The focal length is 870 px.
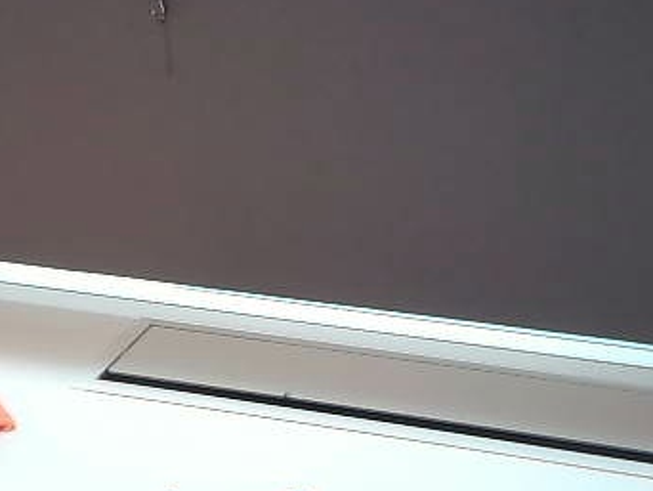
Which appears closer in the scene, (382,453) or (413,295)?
(382,453)

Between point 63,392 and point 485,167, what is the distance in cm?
31.3

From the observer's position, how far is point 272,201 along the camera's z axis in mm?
629

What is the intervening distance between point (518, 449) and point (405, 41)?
0.270m

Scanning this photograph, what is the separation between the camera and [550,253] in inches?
23.85

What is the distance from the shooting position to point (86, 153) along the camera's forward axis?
2.105 feet

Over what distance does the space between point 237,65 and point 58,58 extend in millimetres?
132

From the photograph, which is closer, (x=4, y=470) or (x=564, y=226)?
(x=4, y=470)

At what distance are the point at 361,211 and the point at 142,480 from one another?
25.7cm

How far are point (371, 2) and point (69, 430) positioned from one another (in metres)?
0.327

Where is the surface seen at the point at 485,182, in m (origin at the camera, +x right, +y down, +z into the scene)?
(0.109, -0.043, 0.598)

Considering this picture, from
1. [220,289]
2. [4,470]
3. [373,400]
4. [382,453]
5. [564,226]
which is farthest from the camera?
[220,289]

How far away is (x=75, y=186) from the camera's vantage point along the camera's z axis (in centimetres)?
65.2

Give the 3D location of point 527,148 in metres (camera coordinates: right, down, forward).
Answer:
(0.134, -0.065, 0.586)

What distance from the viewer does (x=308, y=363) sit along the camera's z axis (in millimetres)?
591

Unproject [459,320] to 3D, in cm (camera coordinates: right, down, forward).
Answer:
(9.7, 5.5, 63.5)

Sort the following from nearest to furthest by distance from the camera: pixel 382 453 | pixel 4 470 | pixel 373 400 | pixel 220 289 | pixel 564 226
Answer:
pixel 4 470 → pixel 382 453 → pixel 373 400 → pixel 564 226 → pixel 220 289

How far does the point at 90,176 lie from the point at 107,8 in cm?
12.2

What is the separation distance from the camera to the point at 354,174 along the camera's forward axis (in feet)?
2.009

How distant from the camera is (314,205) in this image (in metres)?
0.625

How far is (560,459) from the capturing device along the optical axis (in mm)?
496

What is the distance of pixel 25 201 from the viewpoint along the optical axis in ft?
2.176

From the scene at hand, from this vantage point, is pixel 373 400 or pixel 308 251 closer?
pixel 373 400
